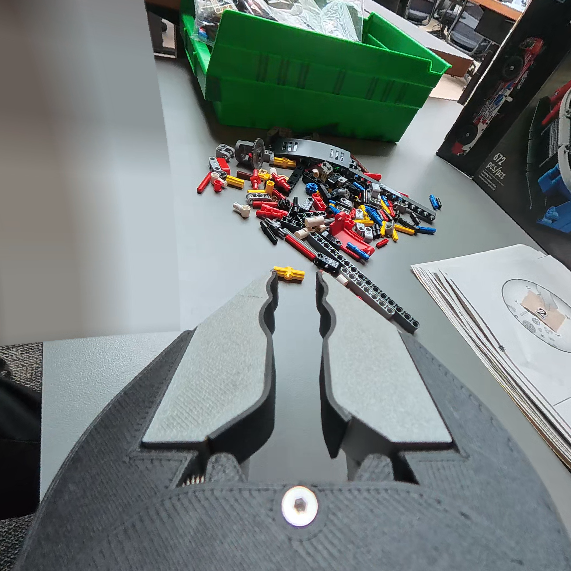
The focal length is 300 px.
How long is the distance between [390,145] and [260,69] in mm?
219

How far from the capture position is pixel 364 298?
23.3 centimetres

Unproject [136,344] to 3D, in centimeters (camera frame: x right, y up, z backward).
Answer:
(-8.6, -3.4, -17.4)

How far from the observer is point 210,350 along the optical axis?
0.287ft

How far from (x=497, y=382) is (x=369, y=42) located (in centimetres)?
54.3

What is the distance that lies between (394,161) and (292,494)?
442 millimetres

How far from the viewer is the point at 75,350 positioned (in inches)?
6.49

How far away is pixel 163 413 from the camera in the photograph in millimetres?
69

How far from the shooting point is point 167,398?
2.86 inches

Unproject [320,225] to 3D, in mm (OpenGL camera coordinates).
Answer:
(32, 53, -265)

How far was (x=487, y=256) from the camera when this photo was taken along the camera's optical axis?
315mm

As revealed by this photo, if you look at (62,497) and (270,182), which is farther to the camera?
(270,182)

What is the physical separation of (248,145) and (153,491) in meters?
0.306

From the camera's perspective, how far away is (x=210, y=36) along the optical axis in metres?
0.363

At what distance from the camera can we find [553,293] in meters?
0.295

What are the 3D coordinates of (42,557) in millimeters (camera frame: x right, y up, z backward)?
(-38, -43, -46)

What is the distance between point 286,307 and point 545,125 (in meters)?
0.388

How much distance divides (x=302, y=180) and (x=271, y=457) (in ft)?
0.873

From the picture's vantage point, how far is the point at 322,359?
0.280ft
